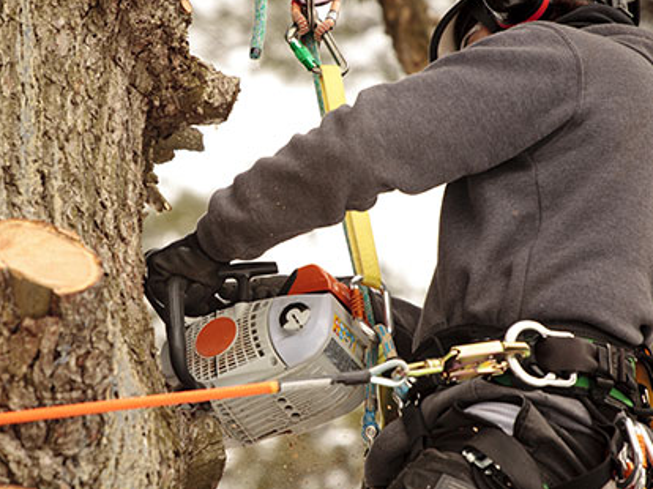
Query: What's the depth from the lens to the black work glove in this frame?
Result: Around 1.78 meters.
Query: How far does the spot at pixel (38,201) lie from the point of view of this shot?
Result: I'd say 1.55 meters.
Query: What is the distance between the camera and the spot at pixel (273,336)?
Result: Close to 1.79 meters.
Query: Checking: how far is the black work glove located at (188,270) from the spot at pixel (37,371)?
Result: Best guess: 0.41 meters.
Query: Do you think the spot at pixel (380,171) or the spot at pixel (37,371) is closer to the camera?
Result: The spot at pixel (37,371), by the look of it.
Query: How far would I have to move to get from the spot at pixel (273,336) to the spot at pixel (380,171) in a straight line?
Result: It comes to 0.29 meters.
